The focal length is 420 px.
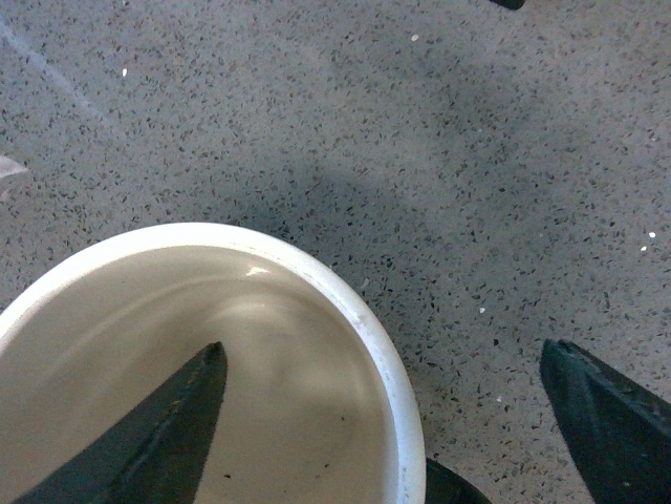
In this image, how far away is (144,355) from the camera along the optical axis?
131 mm

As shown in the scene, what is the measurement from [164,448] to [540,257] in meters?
0.164

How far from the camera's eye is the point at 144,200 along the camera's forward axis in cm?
18.8

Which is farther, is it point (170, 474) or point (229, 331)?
point (229, 331)

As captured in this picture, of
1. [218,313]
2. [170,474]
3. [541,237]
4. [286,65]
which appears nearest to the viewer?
[170,474]

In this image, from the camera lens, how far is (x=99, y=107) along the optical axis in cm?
19.9

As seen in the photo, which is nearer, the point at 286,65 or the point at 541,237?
the point at 541,237

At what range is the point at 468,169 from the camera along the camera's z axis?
19.0 cm

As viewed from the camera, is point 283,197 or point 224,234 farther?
point 283,197

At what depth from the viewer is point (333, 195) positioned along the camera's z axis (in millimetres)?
189

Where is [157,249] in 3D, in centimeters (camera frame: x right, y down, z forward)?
(-4.1, -0.2, 9.6)

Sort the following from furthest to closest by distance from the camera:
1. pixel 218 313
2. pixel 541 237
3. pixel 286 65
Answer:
1. pixel 286 65
2. pixel 541 237
3. pixel 218 313

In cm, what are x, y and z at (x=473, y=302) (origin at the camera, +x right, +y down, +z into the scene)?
(5.8, 1.9, 17.7)

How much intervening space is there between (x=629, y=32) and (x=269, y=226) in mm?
200

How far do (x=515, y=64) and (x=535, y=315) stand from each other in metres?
0.121

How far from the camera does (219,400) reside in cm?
9.8

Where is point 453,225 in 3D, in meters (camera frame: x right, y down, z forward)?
(0.052, -0.014, 0.185)

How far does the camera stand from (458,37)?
20.6 centimetres

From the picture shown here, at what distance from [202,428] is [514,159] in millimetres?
171

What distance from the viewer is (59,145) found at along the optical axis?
195mm

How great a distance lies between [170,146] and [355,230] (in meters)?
0.095

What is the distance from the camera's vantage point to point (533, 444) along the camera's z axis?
165mm
